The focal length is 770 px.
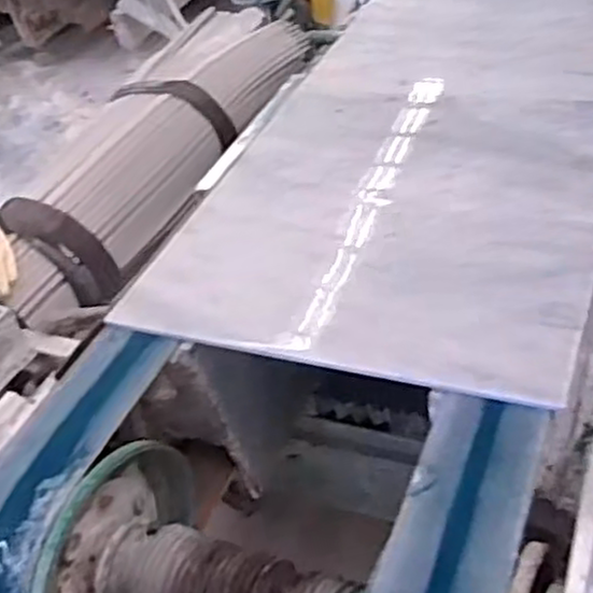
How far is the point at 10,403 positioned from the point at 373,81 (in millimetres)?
800

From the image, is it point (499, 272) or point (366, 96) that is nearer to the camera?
point (499, 272)

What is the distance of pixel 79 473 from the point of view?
35.95 inches

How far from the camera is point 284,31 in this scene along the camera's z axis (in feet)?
5.47

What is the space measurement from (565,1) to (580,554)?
1.16 meters

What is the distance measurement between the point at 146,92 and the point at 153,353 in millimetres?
777

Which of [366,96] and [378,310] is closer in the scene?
[378,310]

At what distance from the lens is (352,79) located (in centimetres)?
140.5

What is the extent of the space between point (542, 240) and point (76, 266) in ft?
2.72

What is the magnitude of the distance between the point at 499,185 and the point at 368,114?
322mm

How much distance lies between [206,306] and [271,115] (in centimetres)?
48.1

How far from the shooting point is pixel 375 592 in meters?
0.72

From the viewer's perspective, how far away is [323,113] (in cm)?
132.7

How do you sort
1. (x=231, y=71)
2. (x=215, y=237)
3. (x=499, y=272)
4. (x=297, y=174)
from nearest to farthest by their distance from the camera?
(x=499, y=272) < (x=215, y=237) < (x=297, y=174) < (x=231, y=71)

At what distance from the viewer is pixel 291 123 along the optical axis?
4.361 ft

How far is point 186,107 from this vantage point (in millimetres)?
1501

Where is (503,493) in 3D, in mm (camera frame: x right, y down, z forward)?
(203, 191, 757)

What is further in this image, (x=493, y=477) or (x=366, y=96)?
(x=366, y=96)

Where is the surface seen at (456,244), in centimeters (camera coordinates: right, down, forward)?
(21.6, -7.0, 101.8)

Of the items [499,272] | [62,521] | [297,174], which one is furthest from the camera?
[297,174]

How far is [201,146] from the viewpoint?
1.50 m

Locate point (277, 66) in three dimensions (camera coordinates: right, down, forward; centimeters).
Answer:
(-4.4, -51.3, 168.2)

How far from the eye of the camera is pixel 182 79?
1573 millimetres
